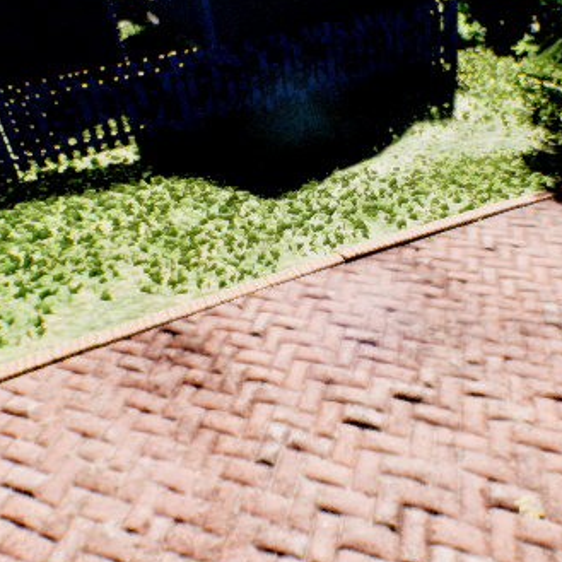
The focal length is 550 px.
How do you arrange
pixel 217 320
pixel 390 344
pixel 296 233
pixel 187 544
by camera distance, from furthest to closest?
1. pixel 296 233
2. pixel 217 320
3. pixel 390 344
4. pixel 187 544

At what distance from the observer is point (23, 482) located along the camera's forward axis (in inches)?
159

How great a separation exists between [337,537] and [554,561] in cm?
119

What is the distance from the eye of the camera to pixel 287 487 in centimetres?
370

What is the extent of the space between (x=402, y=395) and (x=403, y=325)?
83 centimetres

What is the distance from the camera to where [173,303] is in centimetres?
553

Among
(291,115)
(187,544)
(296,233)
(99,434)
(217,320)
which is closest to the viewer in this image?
(187,544)

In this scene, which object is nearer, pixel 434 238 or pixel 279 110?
pixel 434 238

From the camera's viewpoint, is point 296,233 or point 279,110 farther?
point 279,110

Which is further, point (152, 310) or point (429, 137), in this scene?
point (429, 137)

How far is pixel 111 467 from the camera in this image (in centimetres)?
403

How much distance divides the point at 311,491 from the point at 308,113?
7127 mm

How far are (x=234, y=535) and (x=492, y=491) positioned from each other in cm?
158

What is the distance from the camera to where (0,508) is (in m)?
3.89

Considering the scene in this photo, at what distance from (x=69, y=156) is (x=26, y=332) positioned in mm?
3901

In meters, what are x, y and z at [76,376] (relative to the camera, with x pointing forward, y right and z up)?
(4.82, -1.67, -0.74)

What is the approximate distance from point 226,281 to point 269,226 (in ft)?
3.97

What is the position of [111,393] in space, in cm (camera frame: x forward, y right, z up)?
(460, -131, -84)

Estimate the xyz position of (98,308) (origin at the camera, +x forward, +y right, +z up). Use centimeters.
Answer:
(558, -176, -22)

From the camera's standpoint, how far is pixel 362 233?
6.32 metres

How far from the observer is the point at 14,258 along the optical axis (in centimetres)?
636

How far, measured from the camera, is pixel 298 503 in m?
3.61

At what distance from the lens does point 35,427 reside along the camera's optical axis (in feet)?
14.5
